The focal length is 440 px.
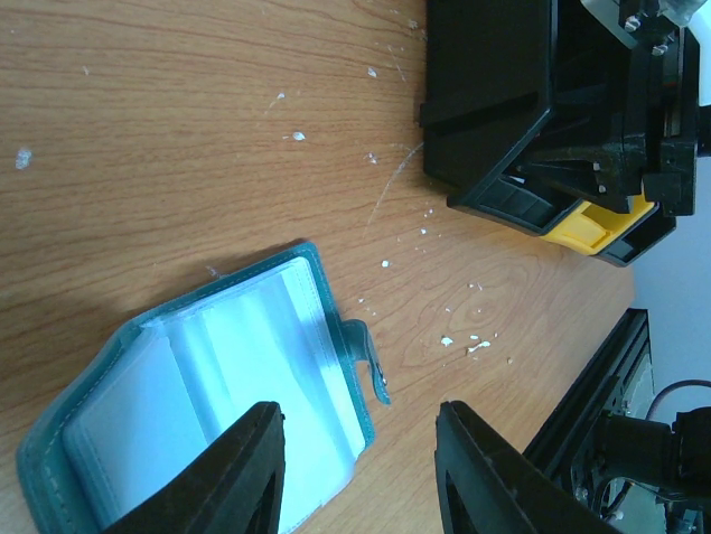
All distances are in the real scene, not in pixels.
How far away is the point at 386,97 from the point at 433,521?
245 millimetres

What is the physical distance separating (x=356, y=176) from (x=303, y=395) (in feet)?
0.361

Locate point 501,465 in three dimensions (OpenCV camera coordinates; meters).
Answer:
(0.022, 0.030, 0.065)

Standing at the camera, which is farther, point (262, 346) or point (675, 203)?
point (675, 203)

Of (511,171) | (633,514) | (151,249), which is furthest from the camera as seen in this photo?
(633,514)

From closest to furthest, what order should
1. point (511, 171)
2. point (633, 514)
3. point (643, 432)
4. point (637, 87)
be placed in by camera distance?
point (637, 87) < point (511, 171) < point (643, 432) < point (633, 514)

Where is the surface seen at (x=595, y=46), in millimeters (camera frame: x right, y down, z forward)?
(127, -117, 231)

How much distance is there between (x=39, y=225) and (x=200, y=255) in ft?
0.163

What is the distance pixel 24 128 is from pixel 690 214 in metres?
0.282

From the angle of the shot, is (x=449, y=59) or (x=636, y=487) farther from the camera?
(x=636, y=487)

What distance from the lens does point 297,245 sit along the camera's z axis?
0.618 ft

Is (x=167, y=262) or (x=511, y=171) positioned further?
(x=511, y=171)

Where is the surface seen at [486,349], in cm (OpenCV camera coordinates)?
(9.3, 5.9, 31.1)

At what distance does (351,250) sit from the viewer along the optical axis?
215 mm

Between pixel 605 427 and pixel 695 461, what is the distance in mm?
78

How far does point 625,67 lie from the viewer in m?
0.216

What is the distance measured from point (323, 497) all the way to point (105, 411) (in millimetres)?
90

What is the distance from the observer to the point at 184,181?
155 millimetres

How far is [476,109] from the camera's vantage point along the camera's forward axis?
0.226 metres

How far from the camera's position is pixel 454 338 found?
280 millimetres

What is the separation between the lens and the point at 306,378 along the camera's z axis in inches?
6.79

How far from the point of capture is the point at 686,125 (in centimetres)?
18.9

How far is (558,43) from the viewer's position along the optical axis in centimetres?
23.0
